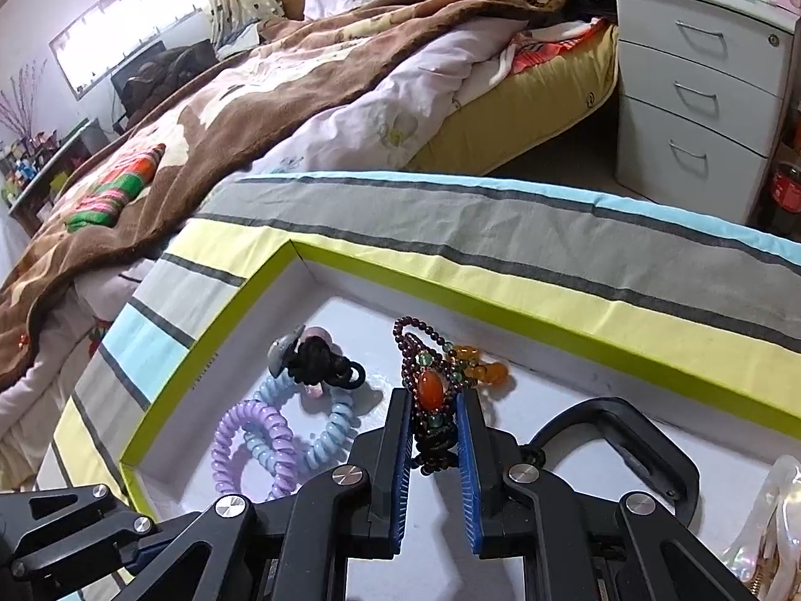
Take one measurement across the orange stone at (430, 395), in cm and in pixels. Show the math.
Physical size: about 1.4 cm
Edges: (424, 369), (434, 411)
Size in the image = sqrt((434 - 424)^2 + (411 - 369)^2) = 43 px
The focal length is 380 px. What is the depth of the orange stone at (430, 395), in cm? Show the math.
Distance from the camera = focal length * physical size / size in the image = 380 * 1.4 / 43 = 12.4 cm
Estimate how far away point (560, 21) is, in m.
0.68
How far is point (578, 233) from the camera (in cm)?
18.5
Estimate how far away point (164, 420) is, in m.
0.15
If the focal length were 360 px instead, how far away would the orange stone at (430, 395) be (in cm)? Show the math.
Distance from the camera = focal length * physical size / size in the image = 360 * 1.4 / 43 = 11.7 cm
